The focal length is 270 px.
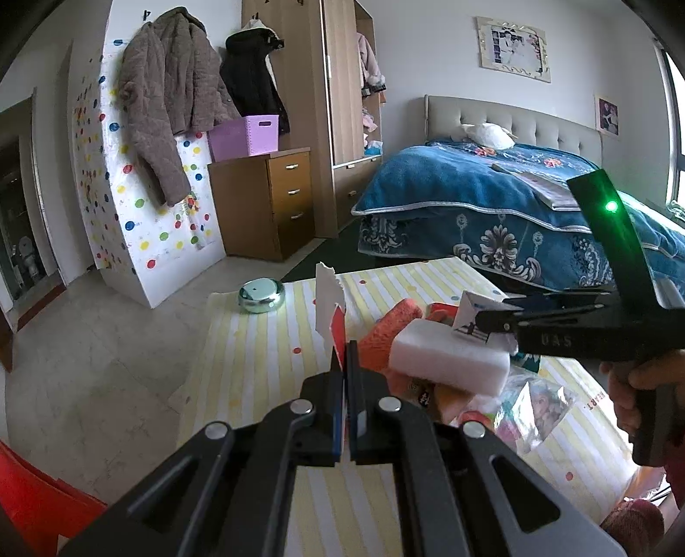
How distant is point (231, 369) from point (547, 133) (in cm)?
266.5

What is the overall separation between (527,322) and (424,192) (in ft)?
1.291

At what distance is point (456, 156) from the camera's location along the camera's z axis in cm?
56.8

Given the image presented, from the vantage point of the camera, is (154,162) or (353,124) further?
(353,124)

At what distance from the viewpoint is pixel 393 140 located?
223.8 centimetres

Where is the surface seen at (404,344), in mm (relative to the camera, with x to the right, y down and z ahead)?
(49, 52, 203)

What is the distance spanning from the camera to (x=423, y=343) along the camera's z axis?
0.653 ft

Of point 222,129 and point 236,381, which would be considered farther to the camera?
point 222,129

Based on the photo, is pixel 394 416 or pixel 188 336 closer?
pixel 394 416

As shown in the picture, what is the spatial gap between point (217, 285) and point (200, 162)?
68.4cm

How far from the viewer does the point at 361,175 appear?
1.848m

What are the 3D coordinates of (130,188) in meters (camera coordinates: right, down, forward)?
(-0.943, -0.414, 0.866)

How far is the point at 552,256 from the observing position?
455 mm

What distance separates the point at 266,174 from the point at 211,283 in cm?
61.4

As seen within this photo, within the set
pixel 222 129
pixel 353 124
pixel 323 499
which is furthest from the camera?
pixel 353 124

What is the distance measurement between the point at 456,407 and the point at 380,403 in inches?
5.45

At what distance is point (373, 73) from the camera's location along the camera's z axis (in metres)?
1.738

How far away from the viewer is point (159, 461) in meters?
0.473

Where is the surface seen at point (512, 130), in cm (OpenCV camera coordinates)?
(142.8, -126.8, 167.2)

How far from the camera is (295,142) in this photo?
55.56 inches

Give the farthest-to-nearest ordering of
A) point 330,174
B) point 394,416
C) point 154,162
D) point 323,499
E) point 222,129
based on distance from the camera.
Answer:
point 330,174
point 222,129
point 154,162
point 323,499
point 394,416

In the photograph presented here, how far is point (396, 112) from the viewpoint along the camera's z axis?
2.109 metres

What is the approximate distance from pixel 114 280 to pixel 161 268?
0.475 meters
